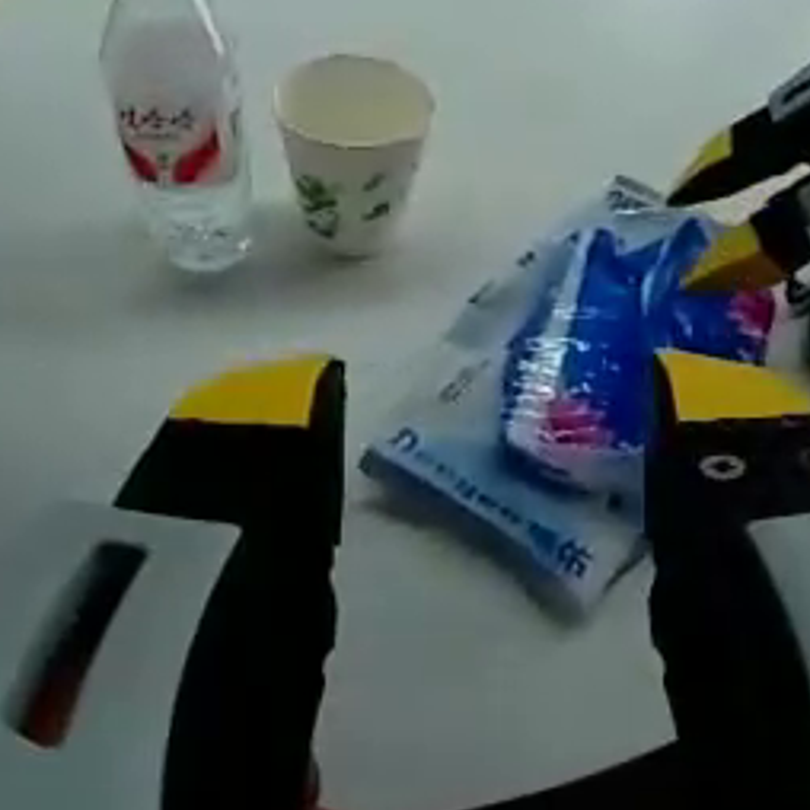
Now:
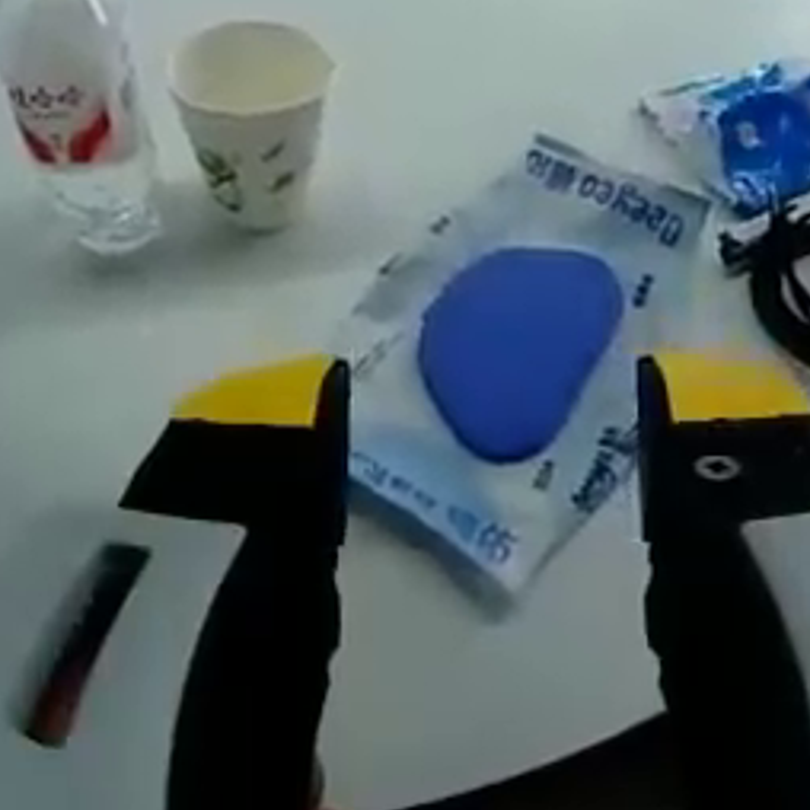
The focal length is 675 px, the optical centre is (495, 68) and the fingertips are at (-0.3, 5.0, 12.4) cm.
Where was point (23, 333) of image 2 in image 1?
[108, 344]
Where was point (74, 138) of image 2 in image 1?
[181, 160]
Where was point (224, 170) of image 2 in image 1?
[323, 197]
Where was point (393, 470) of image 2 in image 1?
[480, 487]
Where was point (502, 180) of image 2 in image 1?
[583, 217]
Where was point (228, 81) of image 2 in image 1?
[332, 112]
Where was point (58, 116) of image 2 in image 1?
[168, 137]
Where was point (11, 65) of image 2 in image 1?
[122, 85]
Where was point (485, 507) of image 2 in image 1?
[564, 525]
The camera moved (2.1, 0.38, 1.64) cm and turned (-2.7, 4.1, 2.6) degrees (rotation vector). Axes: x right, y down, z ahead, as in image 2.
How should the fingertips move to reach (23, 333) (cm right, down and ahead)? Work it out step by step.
Match in image 1: (108, 344)
Lens distortion: too large to triangulate
Depth ≈ 22.4 cm
Right of the camera ≈ -20.5 cm
Down from the camera ≈ 11.5 cm
From the fingertips = (right, down, depth) - fingertips = (-20.5, 11.5, 22.4) - (-0.3, 5.0, 12.4) = (-20.2, 6.5, 10.0) cm
Would the fingertips close on that exact spot? no
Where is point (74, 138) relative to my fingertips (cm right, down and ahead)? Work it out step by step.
Match in image 1: (181, 160)
Lens distortion: too large to triangulate
Depth ≈ 22.3 cm
Right of the camera ≈ -16.2 cm
Down from the camera ≈ 2.7 cm
From the fingertips = (right, down, depth) - fingertips = (-16.2, 2.7, 22.3) - (-0.3, 5.0, 12.4) = (-15.9, -2.3, 9.9) cm
Would the fingertips close on that exact spot? no
